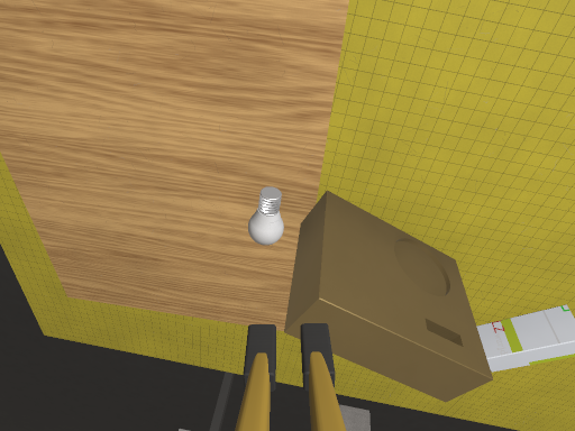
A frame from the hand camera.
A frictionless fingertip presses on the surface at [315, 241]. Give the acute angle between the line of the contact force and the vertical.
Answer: Roughly 90 degrees
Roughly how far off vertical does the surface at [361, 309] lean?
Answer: Roughly 0 degrees
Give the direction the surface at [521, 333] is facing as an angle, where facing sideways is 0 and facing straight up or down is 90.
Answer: Roughly 0 degrees
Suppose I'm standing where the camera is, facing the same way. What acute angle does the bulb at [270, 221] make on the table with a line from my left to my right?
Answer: Roughly 81 degrees
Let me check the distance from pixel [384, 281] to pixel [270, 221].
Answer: Roughly 4 inches
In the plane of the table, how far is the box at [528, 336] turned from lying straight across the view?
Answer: Roughly 35 degrees
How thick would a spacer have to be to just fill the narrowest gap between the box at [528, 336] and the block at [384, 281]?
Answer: Roughly 3 inches
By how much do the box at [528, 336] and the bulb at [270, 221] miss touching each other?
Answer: Roughly 9 inches
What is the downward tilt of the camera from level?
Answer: Roughly 51 degrees
